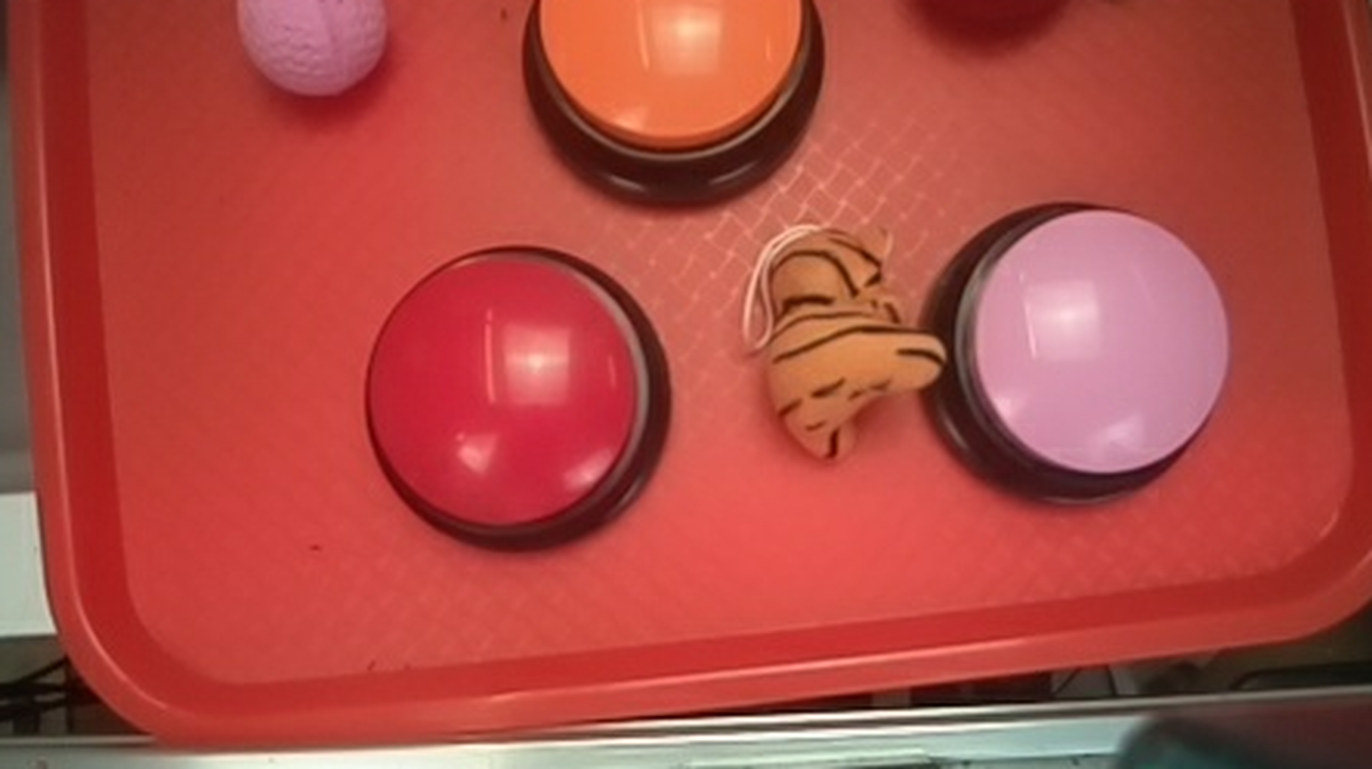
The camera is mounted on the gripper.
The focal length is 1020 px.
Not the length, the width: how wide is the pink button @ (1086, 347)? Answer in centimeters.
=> about 7.3 cm
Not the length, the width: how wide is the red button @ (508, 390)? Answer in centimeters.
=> about 8.5 cm
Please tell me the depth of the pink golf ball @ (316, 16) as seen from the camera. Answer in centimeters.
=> about 28.1 cm
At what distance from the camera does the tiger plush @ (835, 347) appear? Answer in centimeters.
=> about 27.0 cm
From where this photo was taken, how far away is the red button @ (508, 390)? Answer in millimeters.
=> about 281 mm
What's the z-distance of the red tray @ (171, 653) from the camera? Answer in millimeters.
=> about 305 mm
